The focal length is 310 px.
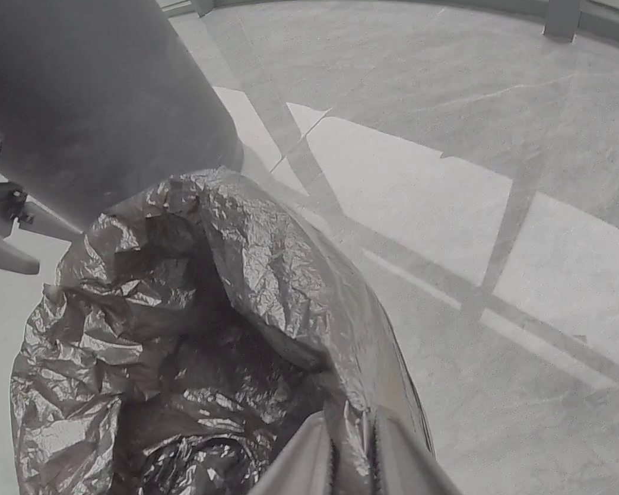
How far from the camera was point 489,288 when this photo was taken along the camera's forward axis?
29.6cm

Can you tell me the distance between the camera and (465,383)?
265mm

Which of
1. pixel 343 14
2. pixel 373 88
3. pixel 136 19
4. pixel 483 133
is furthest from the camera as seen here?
pixel 343 14

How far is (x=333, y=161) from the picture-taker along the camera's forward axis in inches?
18.65

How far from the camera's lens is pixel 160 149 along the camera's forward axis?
13.47 inches

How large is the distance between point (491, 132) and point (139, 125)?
465 mm

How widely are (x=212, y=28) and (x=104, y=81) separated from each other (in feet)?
3.59

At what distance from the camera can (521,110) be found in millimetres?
388

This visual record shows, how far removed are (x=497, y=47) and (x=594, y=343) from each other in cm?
57.5

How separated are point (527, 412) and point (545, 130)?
385 mm

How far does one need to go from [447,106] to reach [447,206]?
205 millimetres

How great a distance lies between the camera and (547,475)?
19.2 centimetres

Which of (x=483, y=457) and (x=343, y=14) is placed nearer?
(x=483, y=457)

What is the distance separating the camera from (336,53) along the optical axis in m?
0.64

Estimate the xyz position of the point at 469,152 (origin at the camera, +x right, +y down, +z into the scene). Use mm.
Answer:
(223, -136, 388)

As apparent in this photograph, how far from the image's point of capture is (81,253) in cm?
13.2

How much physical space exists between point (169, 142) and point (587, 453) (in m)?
0.56

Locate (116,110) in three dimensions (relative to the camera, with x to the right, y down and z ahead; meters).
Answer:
(-0.206, -0.143, 0.284)

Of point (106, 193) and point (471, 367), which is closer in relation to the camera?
point (471, 367)

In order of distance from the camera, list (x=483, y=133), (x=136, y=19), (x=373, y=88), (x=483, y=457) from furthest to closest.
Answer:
1. (x=373, y=88)
2. (x=483, y=133)
3. (x=136, y=19)
4. (x=483, y=457)

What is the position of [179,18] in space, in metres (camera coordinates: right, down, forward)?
(-0.775, -1.292, 1.460)

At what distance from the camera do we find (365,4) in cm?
74.8
